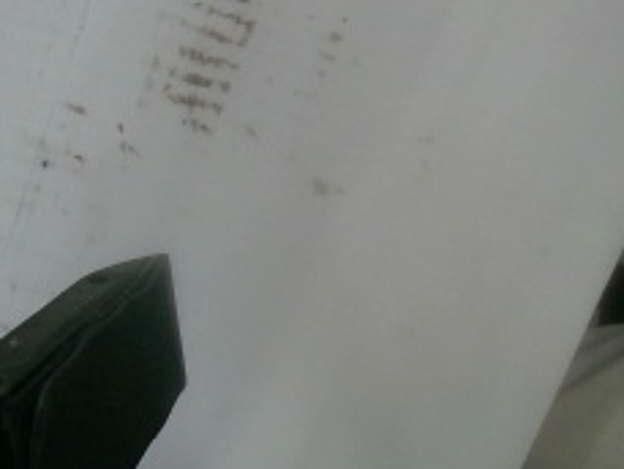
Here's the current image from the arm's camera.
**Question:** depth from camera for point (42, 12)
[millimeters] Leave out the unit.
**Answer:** 308

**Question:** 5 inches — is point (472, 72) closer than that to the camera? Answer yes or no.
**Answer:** no

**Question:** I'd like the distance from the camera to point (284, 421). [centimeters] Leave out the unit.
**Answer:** 32.0

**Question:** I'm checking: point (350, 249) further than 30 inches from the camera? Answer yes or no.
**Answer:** no

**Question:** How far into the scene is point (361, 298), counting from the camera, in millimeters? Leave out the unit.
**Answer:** 311

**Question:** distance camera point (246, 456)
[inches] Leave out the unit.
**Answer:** 12.7

